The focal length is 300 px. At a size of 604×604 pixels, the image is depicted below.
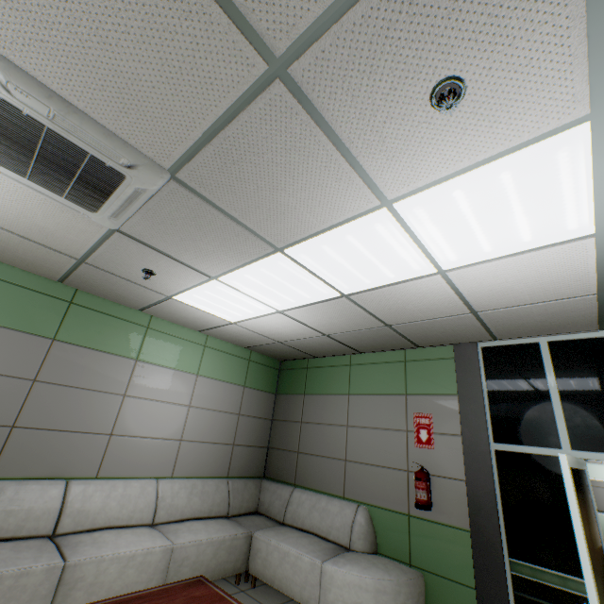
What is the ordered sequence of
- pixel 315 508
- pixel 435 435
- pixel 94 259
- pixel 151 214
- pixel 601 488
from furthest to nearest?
pixel 601 488 → pixel 315 508 → pixel 435 435 → pixel 94 259 → pixel 151 214

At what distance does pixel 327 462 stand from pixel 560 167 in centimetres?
476

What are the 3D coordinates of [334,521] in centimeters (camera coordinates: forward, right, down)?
(416, 45, 303)

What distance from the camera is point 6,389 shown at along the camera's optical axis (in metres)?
3.31

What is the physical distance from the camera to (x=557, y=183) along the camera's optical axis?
1669 millimetres

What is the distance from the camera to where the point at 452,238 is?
7.18 ft

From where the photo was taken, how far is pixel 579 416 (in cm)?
320

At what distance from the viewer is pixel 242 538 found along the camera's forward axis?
4090 mm

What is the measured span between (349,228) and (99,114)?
63.8 inches

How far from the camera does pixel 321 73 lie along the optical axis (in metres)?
1.30

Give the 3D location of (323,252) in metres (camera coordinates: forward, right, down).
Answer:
(2.54, 0.18, -0.42)

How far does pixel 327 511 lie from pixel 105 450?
10.2 ft

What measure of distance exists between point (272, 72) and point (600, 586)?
4.23 meters

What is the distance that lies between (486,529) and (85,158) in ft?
16.3

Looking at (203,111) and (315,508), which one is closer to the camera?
(203,111)

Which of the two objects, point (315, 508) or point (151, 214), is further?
point (315, 508)

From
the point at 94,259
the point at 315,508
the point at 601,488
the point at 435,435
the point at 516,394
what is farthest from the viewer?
the point at 601,488

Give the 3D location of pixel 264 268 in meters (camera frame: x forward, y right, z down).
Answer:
(2.91, -0.36, -0.32)

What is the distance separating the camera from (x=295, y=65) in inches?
50.6

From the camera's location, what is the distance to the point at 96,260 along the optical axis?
3146 millimetres

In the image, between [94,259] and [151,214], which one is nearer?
[151,214]

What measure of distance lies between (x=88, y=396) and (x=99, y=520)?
142 cm

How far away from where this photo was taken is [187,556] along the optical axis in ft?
11.6
